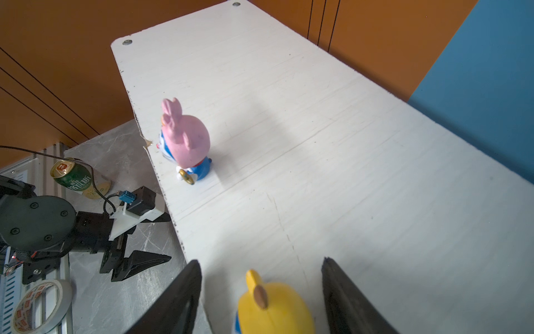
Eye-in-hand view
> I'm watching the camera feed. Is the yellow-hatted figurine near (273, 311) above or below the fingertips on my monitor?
The yellow-hatted figurine near (273, 311) appears below the fingertips in the camera image.
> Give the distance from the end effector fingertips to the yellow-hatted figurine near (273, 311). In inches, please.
1.4 in, roughly.
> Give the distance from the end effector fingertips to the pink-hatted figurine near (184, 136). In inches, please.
2.9 in, roughly.
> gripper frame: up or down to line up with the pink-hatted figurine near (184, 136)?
The gripper should go up.
